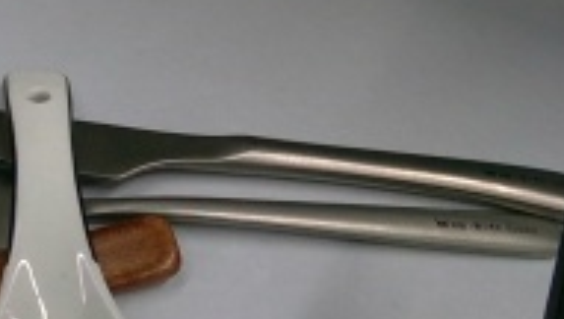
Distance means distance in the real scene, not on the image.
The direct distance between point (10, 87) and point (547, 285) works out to 146 mm.
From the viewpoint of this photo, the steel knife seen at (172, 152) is 163 mm away.
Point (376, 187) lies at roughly 180 mm from the camera.
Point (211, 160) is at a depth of 165 mm.
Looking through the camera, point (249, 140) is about 173 mm away.
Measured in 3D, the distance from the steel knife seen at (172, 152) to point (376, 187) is 56 mm.
